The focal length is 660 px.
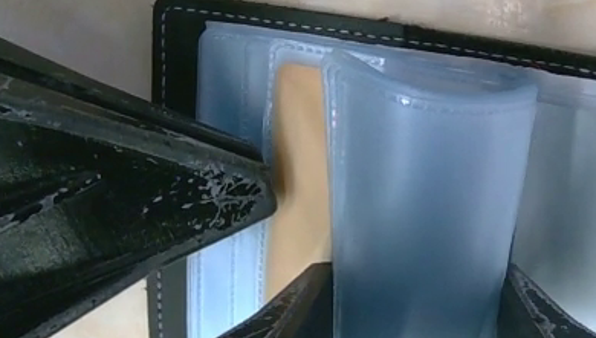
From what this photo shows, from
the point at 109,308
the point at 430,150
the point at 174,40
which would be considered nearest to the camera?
the point at 430,150

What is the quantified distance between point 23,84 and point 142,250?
0.125 feet

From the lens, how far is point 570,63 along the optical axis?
0.125m

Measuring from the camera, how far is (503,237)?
119 mm

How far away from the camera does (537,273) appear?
0.442 ft

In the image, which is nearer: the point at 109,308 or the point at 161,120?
the point at 161,120

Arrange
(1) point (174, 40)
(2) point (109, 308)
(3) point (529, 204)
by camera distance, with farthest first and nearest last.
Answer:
(2) point (109, 308)
(1) point (174, 40)
(3) point (529, 204)

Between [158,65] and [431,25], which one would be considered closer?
[431,25]

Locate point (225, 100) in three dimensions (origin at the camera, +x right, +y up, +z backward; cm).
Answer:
(-1.5, 1.5, -15.5)

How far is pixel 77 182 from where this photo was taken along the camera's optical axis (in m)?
0.129

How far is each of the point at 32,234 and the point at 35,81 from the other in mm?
27

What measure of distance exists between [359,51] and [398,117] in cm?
3.1

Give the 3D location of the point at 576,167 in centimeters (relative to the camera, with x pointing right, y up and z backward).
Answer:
(5.6, 0.0, -12.6)

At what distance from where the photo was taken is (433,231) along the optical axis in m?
0.115

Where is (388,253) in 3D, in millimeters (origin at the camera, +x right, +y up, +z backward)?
(17, -15, -120)

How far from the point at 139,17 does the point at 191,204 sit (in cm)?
5.0

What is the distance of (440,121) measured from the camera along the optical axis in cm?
10.7

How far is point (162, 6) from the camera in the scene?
0.157 metres

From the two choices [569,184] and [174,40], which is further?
[174,40]

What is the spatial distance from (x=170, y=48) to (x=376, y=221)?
6.8 cm

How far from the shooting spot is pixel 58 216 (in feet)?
0.427

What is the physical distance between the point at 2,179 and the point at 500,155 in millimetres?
85

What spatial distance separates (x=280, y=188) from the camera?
153mm
